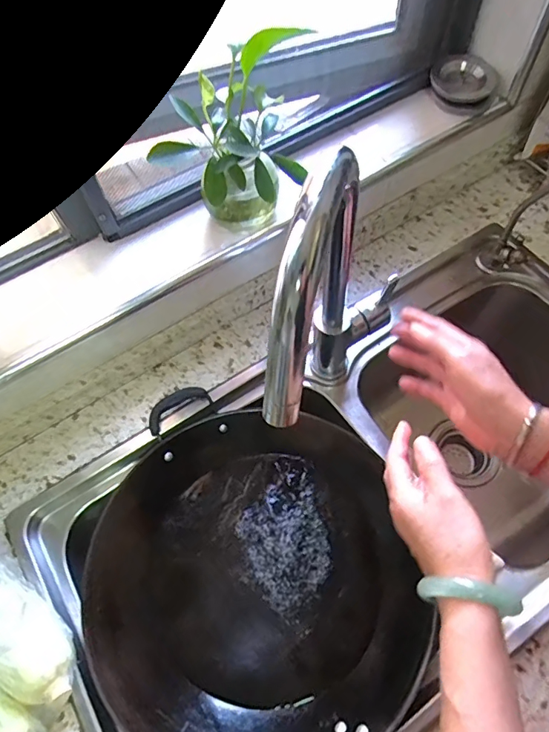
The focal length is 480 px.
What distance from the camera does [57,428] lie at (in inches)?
22.81

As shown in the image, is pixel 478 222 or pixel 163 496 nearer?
pixel 163 496

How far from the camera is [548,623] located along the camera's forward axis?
46.6 cm

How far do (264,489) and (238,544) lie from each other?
2.69 inches

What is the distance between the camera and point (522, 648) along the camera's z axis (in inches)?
18.03

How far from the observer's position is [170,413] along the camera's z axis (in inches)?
22.50

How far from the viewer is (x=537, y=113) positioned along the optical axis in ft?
2.16

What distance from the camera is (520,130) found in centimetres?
68.4

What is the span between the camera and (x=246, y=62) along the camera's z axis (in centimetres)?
42.2

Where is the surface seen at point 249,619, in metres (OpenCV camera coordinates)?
(-0.027, 0.277, 0.520)

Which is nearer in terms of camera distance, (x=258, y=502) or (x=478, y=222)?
(x=258, y=502)

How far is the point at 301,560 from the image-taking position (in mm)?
534

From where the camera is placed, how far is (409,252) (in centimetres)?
67.1

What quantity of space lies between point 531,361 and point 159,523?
1.764 ft

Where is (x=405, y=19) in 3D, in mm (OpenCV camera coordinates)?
(174, -461, 634)

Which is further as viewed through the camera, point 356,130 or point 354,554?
point 356,130

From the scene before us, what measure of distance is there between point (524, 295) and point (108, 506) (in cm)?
59.4

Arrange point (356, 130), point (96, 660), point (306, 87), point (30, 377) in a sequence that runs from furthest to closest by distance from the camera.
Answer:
point (356, 130)
point (306, 87)
point (30, 377)
point (96, 660)

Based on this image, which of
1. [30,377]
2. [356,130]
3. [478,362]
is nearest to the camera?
[478,362]

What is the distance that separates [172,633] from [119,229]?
45.1 cm

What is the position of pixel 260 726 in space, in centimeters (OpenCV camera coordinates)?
(-1.4, 34.6, 45.7)

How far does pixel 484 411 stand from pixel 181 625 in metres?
0.38

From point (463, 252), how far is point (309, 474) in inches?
14.75
